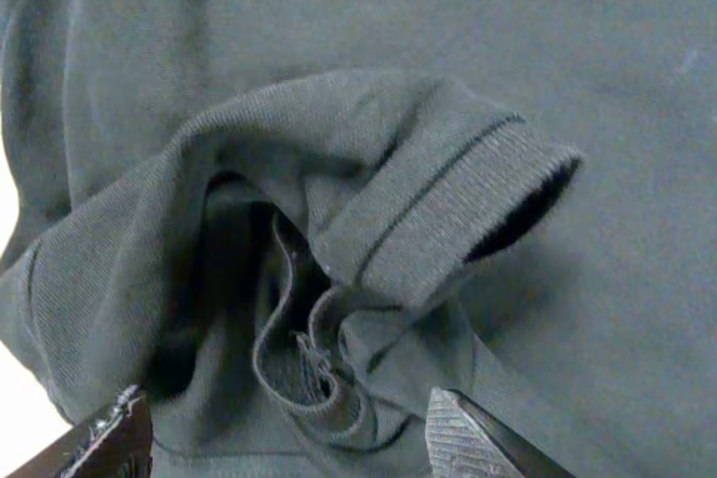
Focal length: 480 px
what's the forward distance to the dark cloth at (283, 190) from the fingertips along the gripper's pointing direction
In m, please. 0.040 m.
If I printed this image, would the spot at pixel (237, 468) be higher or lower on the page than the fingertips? Lower.
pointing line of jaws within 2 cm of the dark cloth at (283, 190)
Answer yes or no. No.
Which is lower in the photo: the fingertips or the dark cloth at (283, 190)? The fingertips.
